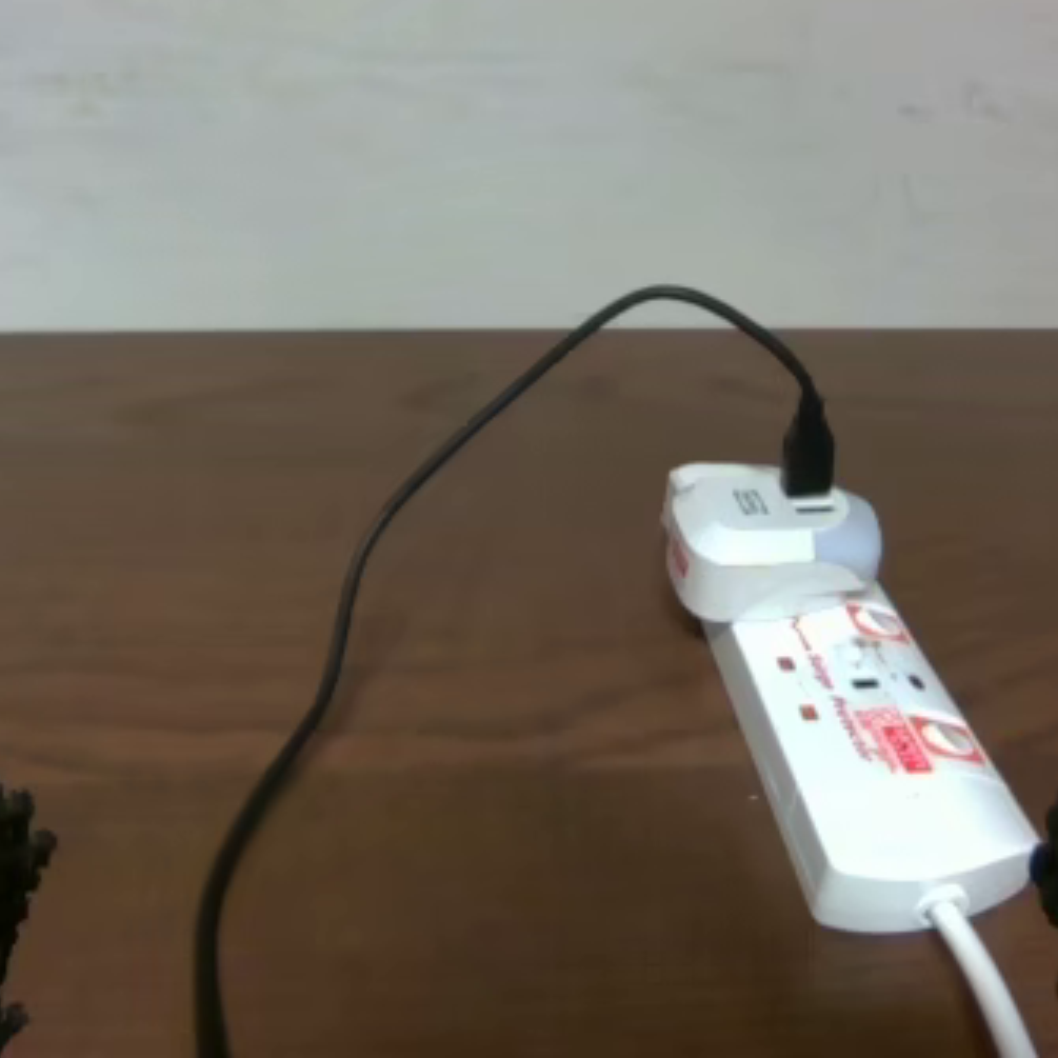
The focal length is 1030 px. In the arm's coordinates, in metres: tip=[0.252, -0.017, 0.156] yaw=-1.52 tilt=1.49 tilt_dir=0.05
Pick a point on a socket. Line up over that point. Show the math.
Socket: at (866, 750)
Where the gripper would land: below the picture
Gap right in the picture ~ 0.103 m
Gap up in the picture ~ 0.155 m
Picture right, in the arm's axes = (cos(yaw), sin(yaw)) = (cos(-1.52), sin(-1.52)) = (0.051, -0.999)
Picture up, in the arm's axes = (-sin(yaw), cos(yaw)) = (0.999, 0.051)
Move = gap right * picture right + gap up * picture up = 0.103 * (0.051, -0.999) + 0.155 * (0.999, 0.051) = (0.160, -0.095) m
New position = tip + move = (0.252, -0.017) + (0.160, -0.095) = (0.412, -0.112) m
Distance to move = sqrt(0.160**2 + (-0.095)**2) = 0.186 m
Lined up before moving (within 0.02 m)? 0.186 >= 0.02, so no
